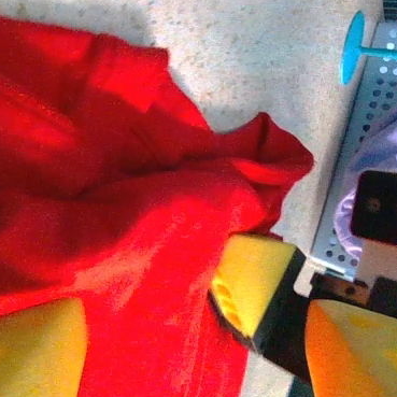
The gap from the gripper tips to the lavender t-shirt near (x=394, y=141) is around 424 millimetres.
